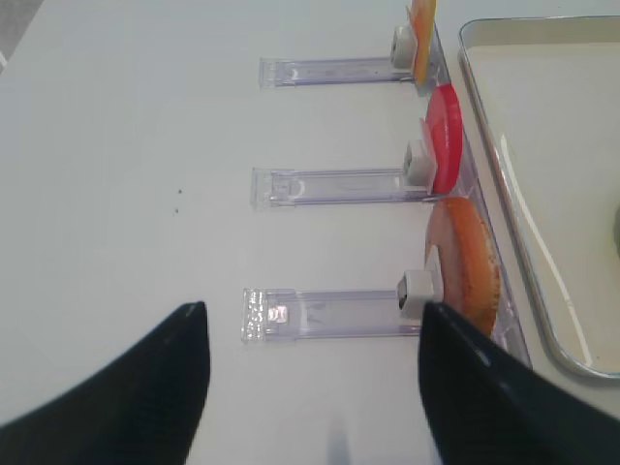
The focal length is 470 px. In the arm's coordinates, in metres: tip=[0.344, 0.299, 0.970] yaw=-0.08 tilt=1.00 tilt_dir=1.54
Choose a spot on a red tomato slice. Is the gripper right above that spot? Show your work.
Red tomato slice: at (445, 136)
Spot straight below the gripper: (335, 455)
Offset right in the image ≈ 0.086 m
Offset up in the image ≈ 0.190 m
Image right, in the arm's axes = (cos(yaw), sin(yaw)) = (cos(-0.08), sin(-0.08)) = (0.997, -0.080)
Image up, in the arm's axes = (-sin(yaw), cos(yaw)) = (0.080, 0.997)
Move = offset right × image right + offset up × image up = 0.086 × (0.997, -0.080) + 0.190 × (0.080, 0.997) = (0.101, 0.183) m
Goal = tip + move = (0.344, 0.299) + (0.101, 0.183) = (0.445, 0.482) m
Distance to move = √(0.101² + 0.183²) = 0.209 m
Lined up (within 0.02 m)? 0.209 ≥ 0.02, so no
